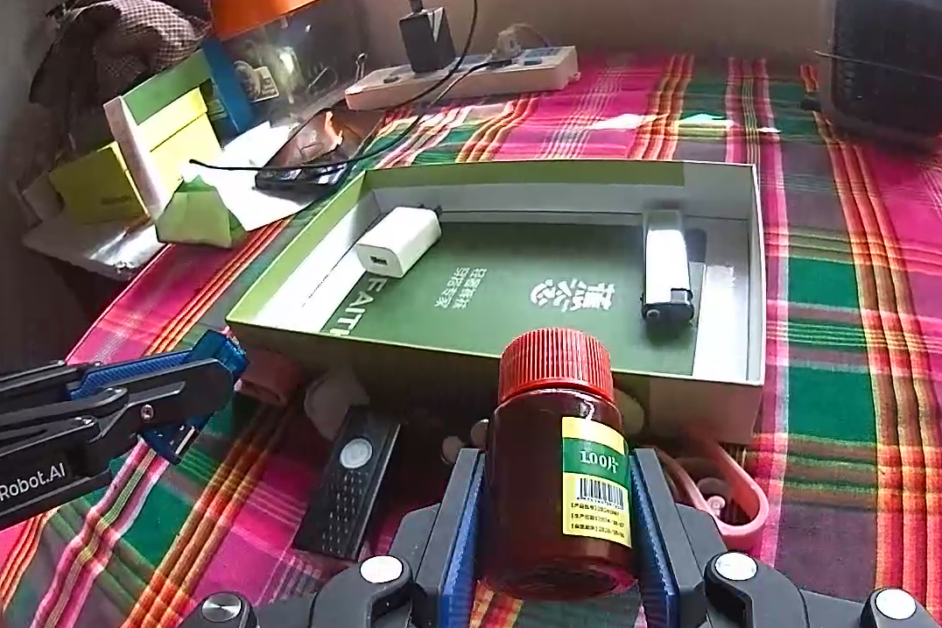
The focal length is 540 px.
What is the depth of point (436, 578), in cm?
7.7
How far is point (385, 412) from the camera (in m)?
0.200
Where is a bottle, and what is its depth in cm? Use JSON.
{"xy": [556, 499], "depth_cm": 9.5}
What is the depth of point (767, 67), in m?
0.474
